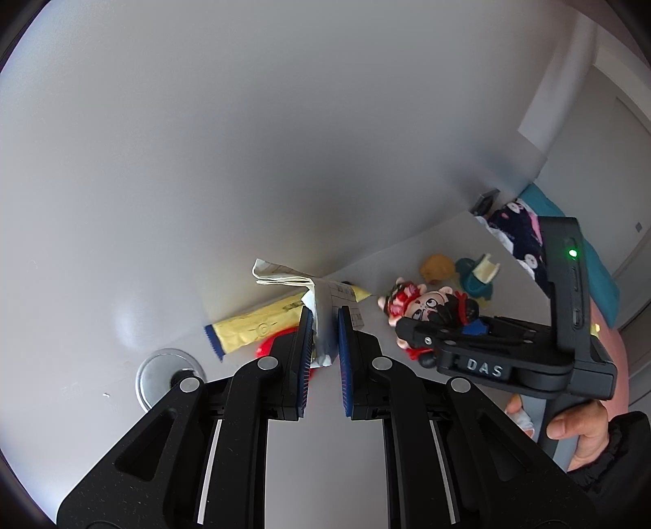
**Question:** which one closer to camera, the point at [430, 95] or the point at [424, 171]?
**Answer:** the point at [430, 95]

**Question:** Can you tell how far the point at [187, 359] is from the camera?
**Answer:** 17.8 cm

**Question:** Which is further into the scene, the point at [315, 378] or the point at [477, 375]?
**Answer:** the point at [315, 378]

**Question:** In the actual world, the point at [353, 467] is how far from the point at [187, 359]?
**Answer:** 16.6 cm

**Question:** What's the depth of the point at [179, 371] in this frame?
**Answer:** 16.9 cm

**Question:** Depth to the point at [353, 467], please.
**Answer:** 15.3 cm

